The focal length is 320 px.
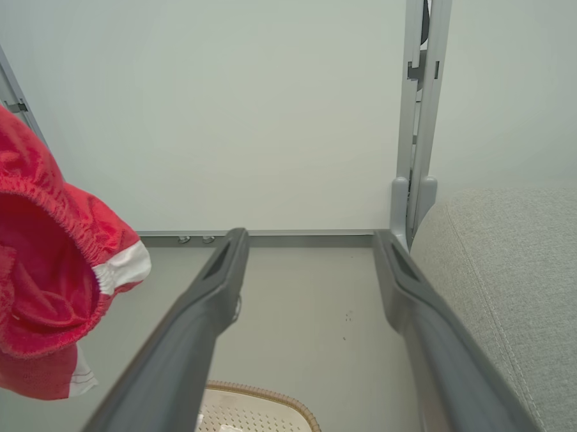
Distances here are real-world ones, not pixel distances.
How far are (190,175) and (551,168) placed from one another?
89.6 centimetres

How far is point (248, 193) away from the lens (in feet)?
2.860

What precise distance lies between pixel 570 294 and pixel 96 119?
99.2 centimetres

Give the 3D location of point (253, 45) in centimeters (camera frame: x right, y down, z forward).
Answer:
(-7.5, -36.8, 67.3)

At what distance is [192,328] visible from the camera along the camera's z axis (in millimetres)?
73

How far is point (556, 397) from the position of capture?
22.7cm

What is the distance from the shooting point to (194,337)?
0.071 metres

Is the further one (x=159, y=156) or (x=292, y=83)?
(x=159, y=156)

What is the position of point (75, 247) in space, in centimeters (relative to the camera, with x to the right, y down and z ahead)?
(-13.0, 2.0, 19.5)

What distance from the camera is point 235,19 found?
0.650 metres

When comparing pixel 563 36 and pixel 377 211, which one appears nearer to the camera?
pixel 563 36

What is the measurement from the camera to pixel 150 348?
6.7 centimetres

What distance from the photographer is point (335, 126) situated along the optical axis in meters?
0.737

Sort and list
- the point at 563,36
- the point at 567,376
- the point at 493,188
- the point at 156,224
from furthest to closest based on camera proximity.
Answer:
the point at 156,224
the point at 563,36
the point at 493,188
the point at 567,376

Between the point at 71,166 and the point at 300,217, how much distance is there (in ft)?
2.231

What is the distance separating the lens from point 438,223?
47.5cm

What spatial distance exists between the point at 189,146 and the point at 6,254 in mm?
688

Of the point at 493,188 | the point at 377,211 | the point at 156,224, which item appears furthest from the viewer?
the point at 156,224

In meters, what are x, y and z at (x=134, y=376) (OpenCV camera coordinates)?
(-0.030, 0.031, 0.062)

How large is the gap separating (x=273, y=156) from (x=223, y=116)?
153mm

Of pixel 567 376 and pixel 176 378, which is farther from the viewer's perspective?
pixel 567 376

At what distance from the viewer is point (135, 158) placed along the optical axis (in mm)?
870

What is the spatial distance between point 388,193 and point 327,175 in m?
0.165
